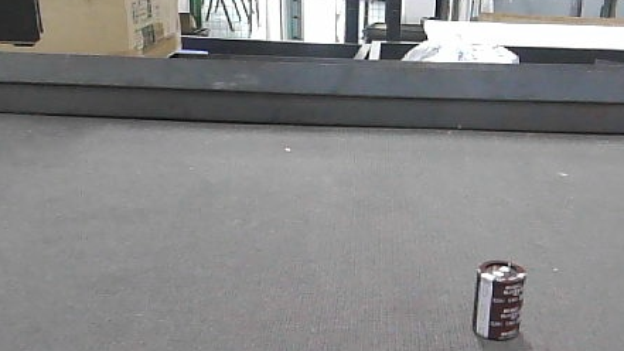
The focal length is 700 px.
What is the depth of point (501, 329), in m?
0.433
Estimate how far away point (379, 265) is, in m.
0.531
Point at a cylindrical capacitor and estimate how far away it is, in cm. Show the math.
Position in the image: (498, 299)
Endpoints: (494, 340), (502, 260)
Size in the image = √((502 - 494)² + (340 - 260)²) = 80 px
Actual size ≈ 5.1 cm
Depth = focal length × actual size / size in the image = 700 × 5.1 / 80 = 44.6 cm
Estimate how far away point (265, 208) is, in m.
0.628
